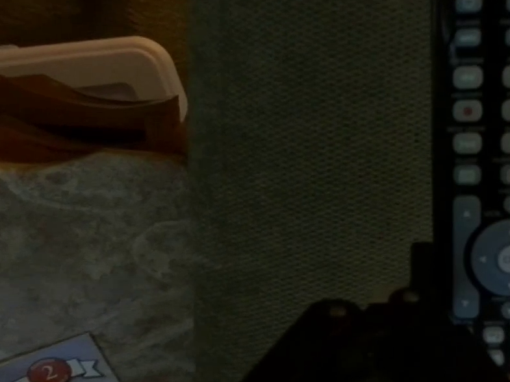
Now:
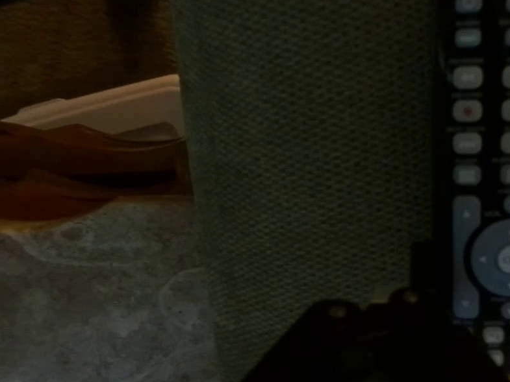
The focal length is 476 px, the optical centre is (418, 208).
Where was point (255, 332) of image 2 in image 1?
[241, 271]
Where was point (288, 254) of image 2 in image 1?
[280, 207]
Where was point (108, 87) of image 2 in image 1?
[60, 39]
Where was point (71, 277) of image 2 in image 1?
[50, 218]
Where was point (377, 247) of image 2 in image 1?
[356, 207]
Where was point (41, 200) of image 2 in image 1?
[12, 145]
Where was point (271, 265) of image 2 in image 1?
[264, 215]
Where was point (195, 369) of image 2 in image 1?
[160, 314]
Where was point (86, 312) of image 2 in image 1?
[61, 252]
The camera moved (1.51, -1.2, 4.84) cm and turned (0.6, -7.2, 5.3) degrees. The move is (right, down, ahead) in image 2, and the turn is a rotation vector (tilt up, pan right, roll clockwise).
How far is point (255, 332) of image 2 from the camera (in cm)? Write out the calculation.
In image 1: (241, 271)
Lens distortion: small
Without the rotation = (241, 271) rotated by (-0.6, 7.2, -5.3) degrees = (313, 287)
Parallax in x = 313 − 255 = 58 px
Pixels from centre = 313 − 418 = -105 px
Depth = (focal length × move right − pixels from centre × move ahead) ÷ parallax = (476 × 1.51 − (-105) × 4.84) ÷ 58 = (718.76 − (-508.2)) ÷ 58 = 1226.96 ÷ 58 = 21.2 cm
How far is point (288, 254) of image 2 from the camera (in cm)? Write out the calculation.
In image 1: (280, 207)
Lens distortion: small
Without the rotation = (280, 207) rotated by (-0.6, 7.2, -5.3) degrees = (343, 222)
Parallax in x = 343 − 288 = 55 px
Pixels from centre = 343 − 418 = -75 px
Depth = (focal length × move right − pixels from centre × move ahead) ÷ parallax = (476 × 1.51 − (-75) × 4.84) ÷ 55 = (718.76 − (-363)) ÷ 55 = 1081.76 ÷ 55 = 19.7 cm
